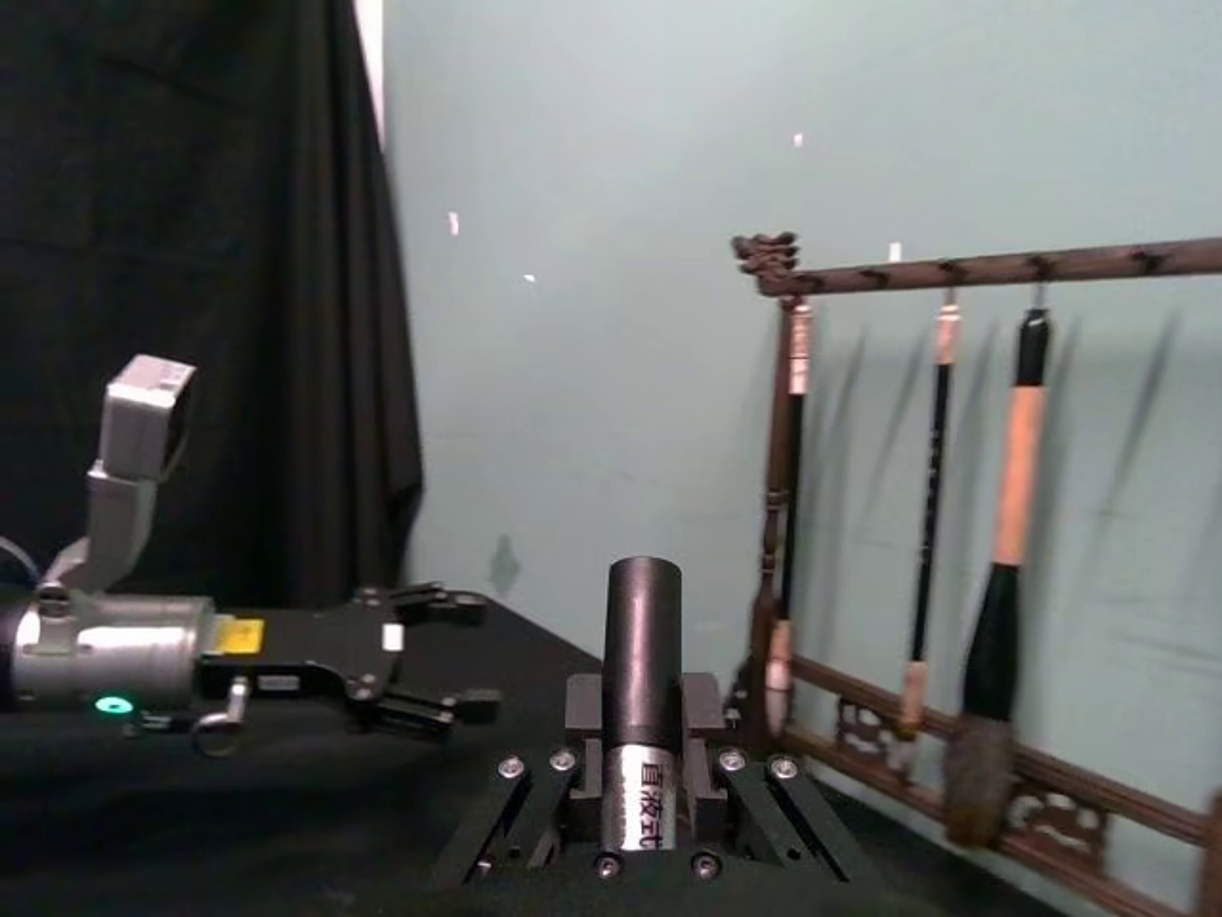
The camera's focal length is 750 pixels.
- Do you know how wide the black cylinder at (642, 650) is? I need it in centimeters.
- 1.6 centimetres.
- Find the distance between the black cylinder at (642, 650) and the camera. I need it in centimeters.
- 15.9 centimetres.
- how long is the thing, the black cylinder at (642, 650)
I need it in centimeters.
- 4.0 centimetres.
